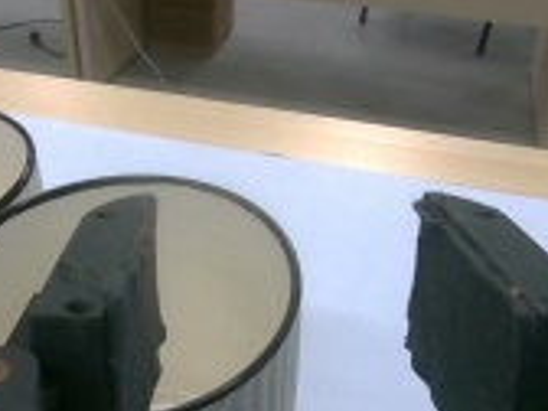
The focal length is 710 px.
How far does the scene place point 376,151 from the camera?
450 mm

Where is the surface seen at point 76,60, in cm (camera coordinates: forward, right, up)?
(186.6, -53.0, 38.9)

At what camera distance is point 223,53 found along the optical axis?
2.188m

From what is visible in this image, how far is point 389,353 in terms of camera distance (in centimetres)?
28.3

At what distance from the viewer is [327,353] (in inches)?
11.06

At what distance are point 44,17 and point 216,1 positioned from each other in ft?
2.212

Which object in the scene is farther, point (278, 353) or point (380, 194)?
point (380, 194)

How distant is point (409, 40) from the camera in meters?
2.319

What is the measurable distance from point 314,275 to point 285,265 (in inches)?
5.65

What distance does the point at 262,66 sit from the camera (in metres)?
2.111

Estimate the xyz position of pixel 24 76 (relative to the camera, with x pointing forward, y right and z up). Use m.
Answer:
(0.518, -0.187, 0.096)

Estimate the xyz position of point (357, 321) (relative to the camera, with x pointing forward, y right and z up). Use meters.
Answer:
(0.297, 0.034, -0.048)

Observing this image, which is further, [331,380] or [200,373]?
[331,380]

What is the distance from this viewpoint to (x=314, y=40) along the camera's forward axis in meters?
2.295

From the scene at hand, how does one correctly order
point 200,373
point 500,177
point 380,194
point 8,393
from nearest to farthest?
point 8,393
point 200,373
point 380,194
point 500,177

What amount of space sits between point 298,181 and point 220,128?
104 millimetres

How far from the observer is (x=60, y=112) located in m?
0.476

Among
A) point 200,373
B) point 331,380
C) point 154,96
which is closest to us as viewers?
point 200,373

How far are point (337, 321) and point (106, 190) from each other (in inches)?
5.18

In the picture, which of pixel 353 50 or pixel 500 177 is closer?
pixel 500 177

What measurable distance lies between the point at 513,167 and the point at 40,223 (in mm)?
328

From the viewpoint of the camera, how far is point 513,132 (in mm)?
1847
